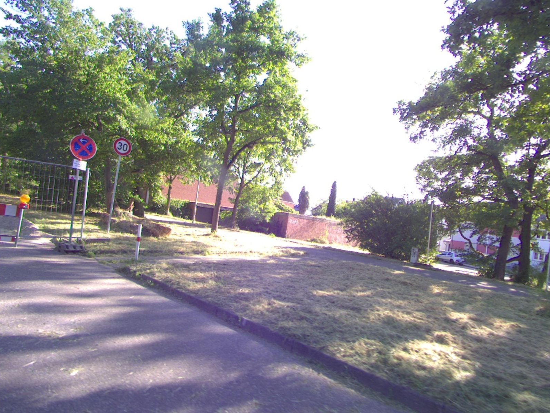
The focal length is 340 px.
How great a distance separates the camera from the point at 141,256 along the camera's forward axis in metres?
9.43

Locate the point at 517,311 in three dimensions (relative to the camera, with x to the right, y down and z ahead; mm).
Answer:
(5513, 2281, 7331)

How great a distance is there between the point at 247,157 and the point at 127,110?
10920 mm

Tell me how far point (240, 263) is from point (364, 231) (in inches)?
476

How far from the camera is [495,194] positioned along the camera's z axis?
2397cm

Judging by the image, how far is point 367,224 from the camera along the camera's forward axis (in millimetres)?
19418

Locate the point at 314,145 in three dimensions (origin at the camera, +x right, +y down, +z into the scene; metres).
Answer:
(1.87, -2.73, 15.73)

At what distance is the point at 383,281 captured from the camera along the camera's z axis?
9580mm

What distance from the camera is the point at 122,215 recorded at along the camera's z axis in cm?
1485

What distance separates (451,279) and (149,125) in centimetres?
1533

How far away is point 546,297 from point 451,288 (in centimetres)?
267

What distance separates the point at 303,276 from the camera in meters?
8.42

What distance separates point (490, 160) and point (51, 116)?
75.9ft

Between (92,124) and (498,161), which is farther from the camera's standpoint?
(498,161)

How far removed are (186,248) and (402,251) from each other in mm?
12155

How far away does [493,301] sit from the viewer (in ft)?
27.7

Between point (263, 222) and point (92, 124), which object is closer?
point (92, 124)

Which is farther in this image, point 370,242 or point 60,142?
point 370,242

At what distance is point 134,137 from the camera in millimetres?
17166

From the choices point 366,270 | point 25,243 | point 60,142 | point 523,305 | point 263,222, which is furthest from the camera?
point 263,222

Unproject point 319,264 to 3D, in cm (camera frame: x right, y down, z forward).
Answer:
(155, 192, 1164)

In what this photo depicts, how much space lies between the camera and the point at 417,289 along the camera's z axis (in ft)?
28.7

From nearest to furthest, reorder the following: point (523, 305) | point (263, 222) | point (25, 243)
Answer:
point (523, 305)
point (25, 243)
point (263, 222)
